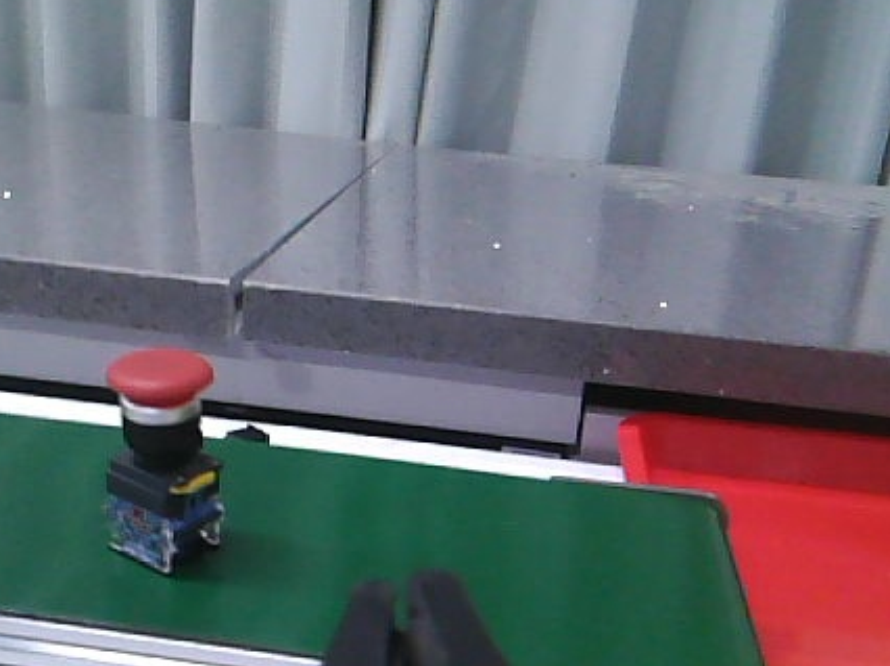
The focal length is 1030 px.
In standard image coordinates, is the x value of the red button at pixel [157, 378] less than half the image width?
Yes.

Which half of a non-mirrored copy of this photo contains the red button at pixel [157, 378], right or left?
Left.

